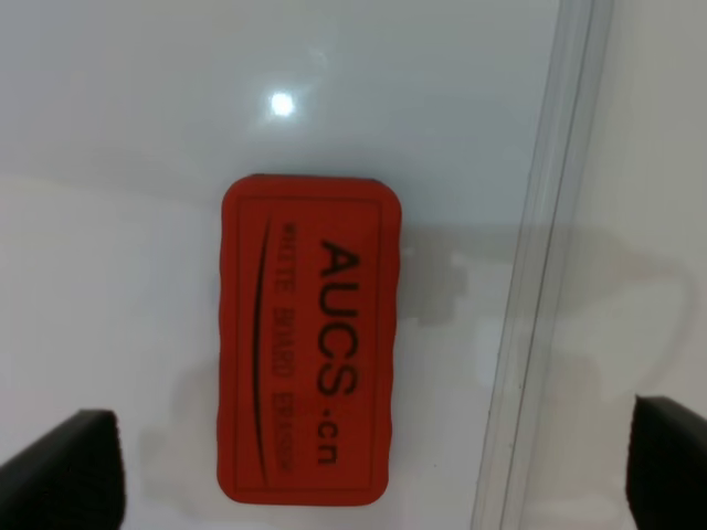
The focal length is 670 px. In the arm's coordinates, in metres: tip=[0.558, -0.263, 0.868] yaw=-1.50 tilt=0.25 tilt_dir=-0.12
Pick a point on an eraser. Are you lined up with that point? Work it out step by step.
Eraser: pixel (307, 336)
Going straight down, the gripper lands at: (337, 310)
Offset right in the picture ~ -0.011 m
Offset up in the picture ~ -0.008 m
Picture right, in the arm's axes = (cos(yaw), sin(yaw)) = (cos(-1.50), sin(-1.50)) = (0.071, -0.997)
Picture up, in the arm's axes = (-sin(yaw), cos(yaw)) = (0.997, 0.071)
Move = offset right * picture right + offset up * picture up = -0.011 * (0.071, -0.997) + (-0.008) * (0.997, 0.071) = (-0.009, 0.010) m
Target = tip + move = (0.558, -0.263) + (-0.009, 0.010) = (0.549, -0.253) m
Distance to move = sqrt((-0.009)**2 + 0.010**2) = 0.013 m
Lined up (within 0.02 m)? 0.013 < 0.02, so yes
